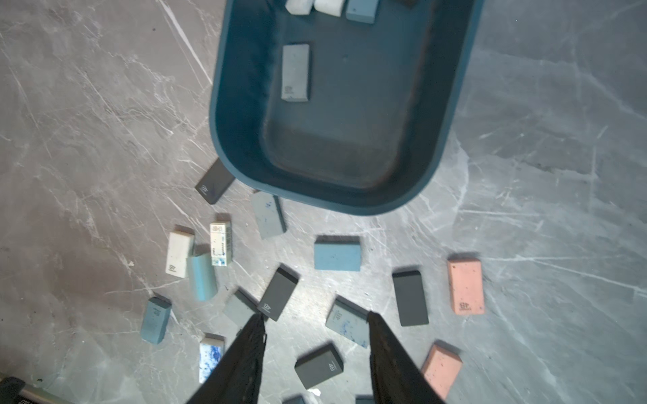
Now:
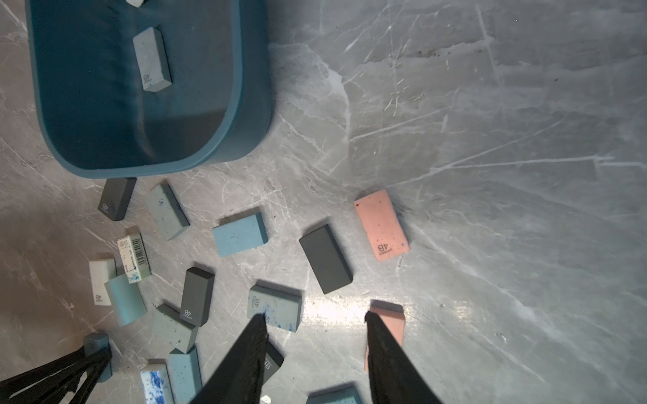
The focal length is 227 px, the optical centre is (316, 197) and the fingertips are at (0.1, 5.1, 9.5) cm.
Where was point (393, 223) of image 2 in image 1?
[478, 290]
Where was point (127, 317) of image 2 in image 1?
[202, 294]
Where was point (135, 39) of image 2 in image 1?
[287, 48]
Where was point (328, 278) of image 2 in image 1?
[410, 315]
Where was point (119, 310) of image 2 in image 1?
[196, 286]
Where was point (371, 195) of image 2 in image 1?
[467, 263]
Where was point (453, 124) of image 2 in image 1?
[546, 229]
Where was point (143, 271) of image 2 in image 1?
[228, 257]
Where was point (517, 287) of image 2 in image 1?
[551, 360]
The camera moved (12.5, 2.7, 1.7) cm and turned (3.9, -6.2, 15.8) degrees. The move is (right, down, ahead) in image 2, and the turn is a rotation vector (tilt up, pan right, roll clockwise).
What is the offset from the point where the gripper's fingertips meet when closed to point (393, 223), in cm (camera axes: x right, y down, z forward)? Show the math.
Match in image 1: (478, 290)
Lens distortion: small
Without the rotation = (478, 290) rotated by (-3.9, 6.2, -15.8) degrees = (548, 261)
Disparity in x = 548 - 393 = 155 px
Pixels from centre = 548 - 316 = 232 px
Depth = (focal length * move right - pixels from centre * move ahead) / disparity = (227 * 12.5 - 232 * 1.7) / 155 = (2837.5 - 394.4) / 155 = 2443.1 / 155 = 15.8 cm
Right of the camera = (x - centre x) * depth / focal length = (393 - 316) * 15.8 / 227 = 5.4 cm
Down from the camera = (y - centre y) * depth / focal length = (223 - 197) * 15.8 / 227 = 1.8 cm
From the fingertips = (right, down, depth) - fingertips = (5.4, 1.8, 15.8) - (0.1, 5.1, 9.5) = (5.3, -3.3, 6.3) cm
If I closed now, would that point be between the fingertips? no
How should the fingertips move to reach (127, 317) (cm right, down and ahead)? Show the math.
Match in image 1: (202, 294)
Lens distortion: small
Without the rotation = (202, 294) rotated by (-3.9, 6.2, -15.8) degrees = (260, 333)
Disparity in x = 260 - 127 = 133 px
Pixels from centre = 260 - 316 = -56 px
Depth = (focal length * move right - pixels from centre * move ahead) / disparity = (227 * 12.5 - (-56) * 1.7) / 133 = (2837.5 - (-95.2)) / 133 = 2932.7 / 133 = 22.1 cm
Right of the camera: about -18.4 cm
Down from the camera: about 11.0 cm
From the fingertips = (right, down, depth) - fingertips = (-18.4, 11.0, 22.1) - (0.1, 5.1, 9.5) = (-18.5, 5.9, 12.6) cm
If I closed now, would that point be between the fingertips? no
